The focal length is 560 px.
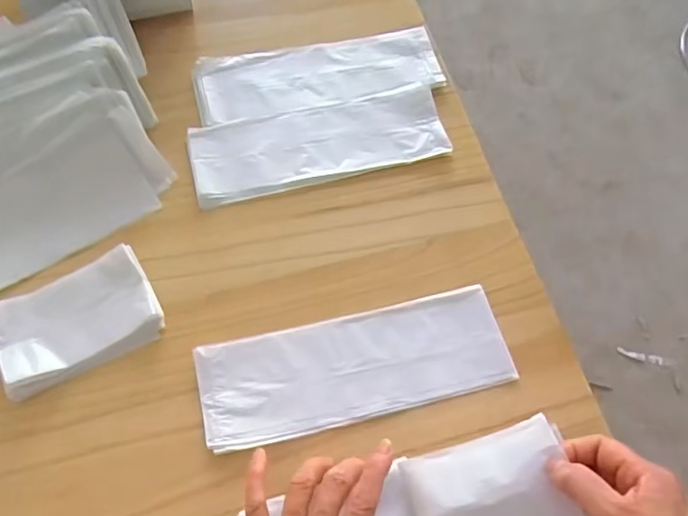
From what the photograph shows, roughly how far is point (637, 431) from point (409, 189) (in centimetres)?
66.1

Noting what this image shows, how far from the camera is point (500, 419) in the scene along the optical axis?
0.438 m

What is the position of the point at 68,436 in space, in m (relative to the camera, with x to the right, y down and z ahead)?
(-0.210, 0.135, 0.414)

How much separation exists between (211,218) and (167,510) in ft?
0.795

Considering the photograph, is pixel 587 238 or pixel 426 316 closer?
pixel 426 316

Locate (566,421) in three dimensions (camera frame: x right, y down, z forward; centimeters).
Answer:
(17.1, 12.6, 44.1)

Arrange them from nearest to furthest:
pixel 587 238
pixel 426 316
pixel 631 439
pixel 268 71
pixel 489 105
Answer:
pixel 426 316, pixel 268 71, pixel 631 439, pixel 587 238, pixel 489 105

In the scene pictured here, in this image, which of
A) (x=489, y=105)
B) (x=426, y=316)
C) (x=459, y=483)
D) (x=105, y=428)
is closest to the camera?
(x=459, y=483)

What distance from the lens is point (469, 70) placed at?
1.211 metres

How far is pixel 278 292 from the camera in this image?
0.494m

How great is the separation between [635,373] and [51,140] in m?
0.920

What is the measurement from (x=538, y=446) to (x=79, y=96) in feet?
1.511

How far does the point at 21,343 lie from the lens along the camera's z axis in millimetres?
432

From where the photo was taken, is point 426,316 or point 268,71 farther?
point 268,71

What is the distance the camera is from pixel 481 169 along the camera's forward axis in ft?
1.769

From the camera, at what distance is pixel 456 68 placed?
3.981ft

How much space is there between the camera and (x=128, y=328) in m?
0.448

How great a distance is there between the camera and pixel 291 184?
52.3cm

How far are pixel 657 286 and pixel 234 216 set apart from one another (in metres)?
0.819

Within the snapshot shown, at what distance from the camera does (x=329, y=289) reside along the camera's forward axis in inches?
19.61

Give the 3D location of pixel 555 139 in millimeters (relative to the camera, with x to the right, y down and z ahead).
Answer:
(410, -230, 1109)

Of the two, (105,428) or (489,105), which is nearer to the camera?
(105,428)

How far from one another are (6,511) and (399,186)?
0.410 m
